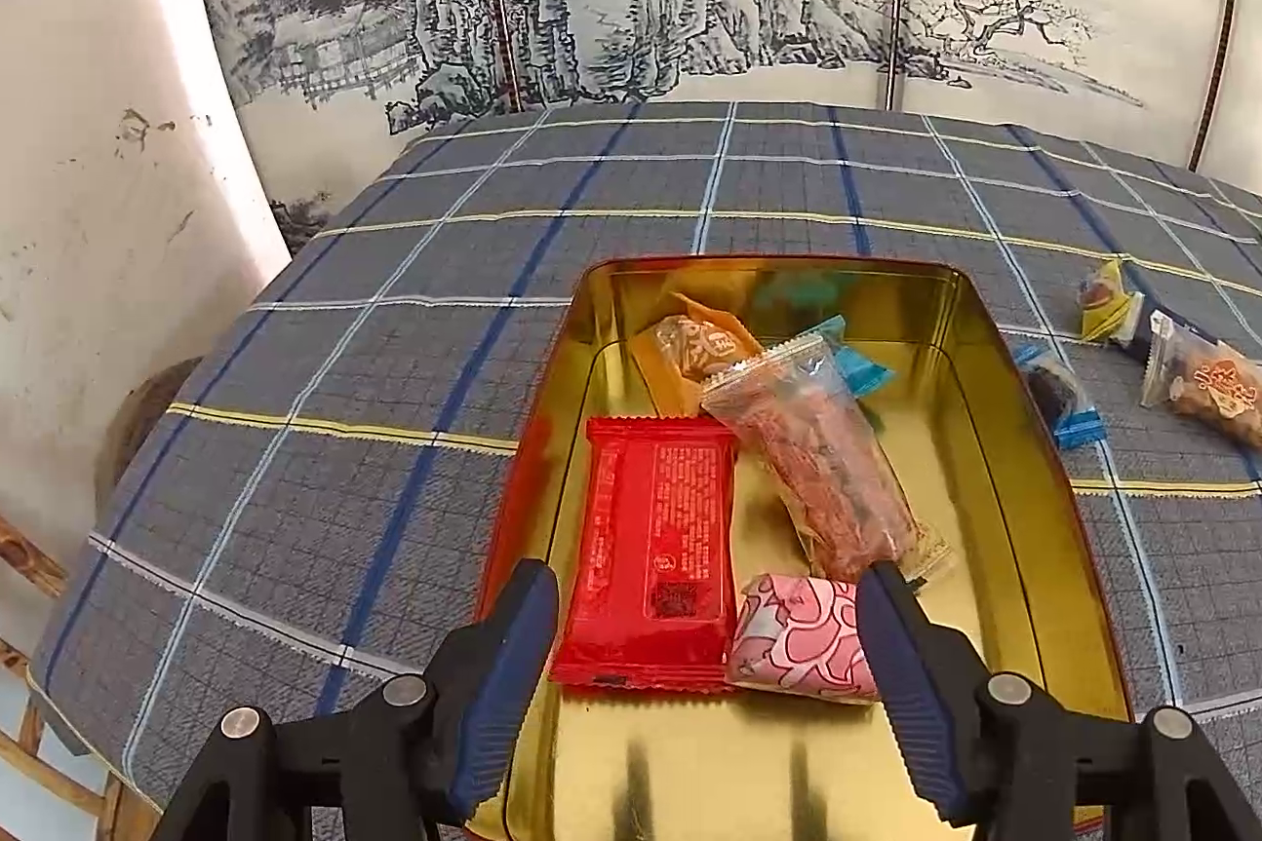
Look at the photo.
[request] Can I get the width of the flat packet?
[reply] 2.0 in
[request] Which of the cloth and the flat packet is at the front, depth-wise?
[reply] The flat packet
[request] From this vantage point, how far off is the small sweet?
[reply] 6.2 in
